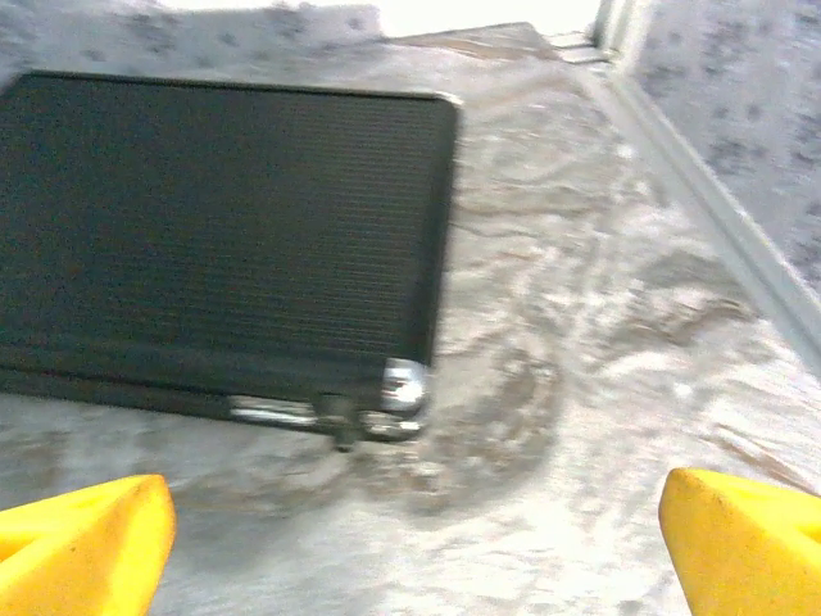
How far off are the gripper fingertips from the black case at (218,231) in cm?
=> approx. 18.6 cm
